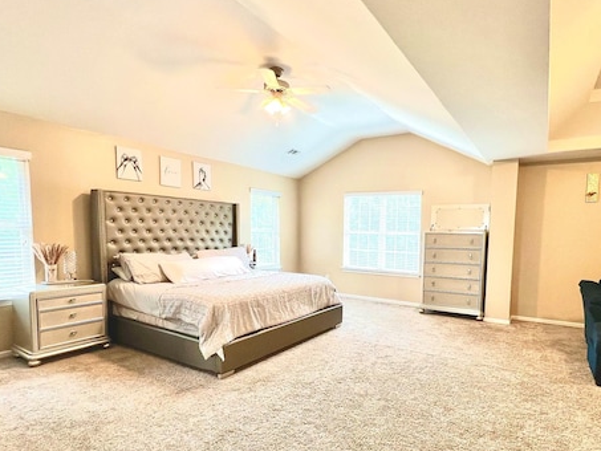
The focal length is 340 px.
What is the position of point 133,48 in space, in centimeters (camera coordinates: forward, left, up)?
(336, 140, 150)

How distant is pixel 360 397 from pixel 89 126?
4.01m

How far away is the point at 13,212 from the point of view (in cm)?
378

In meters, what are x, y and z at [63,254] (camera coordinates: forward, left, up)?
(3.95, 2.44, -0.34)

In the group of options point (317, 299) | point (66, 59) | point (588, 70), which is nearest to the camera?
point (588, 70)

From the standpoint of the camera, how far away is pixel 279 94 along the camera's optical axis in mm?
3544

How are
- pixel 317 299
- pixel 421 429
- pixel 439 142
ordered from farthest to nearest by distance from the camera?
pixel 439 142 → pixel 317 299 → pixel 421 429

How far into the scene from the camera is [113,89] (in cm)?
381

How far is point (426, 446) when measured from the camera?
1843 millimetres

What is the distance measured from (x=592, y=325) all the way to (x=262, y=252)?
4932 mm

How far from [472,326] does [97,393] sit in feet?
13.8

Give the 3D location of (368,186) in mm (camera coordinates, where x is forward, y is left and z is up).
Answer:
(6111, -1272, 673)

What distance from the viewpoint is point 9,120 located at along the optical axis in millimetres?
3772

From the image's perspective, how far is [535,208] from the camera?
178 inches

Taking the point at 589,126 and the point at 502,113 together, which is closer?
the point at 502,113

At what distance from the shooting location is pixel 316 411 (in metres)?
2.32

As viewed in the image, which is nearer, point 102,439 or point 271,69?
point 102,439

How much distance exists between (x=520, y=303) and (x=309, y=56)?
4.36m

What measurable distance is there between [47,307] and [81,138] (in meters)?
1.86

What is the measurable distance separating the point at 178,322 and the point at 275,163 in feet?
11.6

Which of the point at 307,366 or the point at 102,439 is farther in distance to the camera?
the point at 307,366

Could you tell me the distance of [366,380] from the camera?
279 cm

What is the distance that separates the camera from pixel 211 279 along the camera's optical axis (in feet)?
13.9
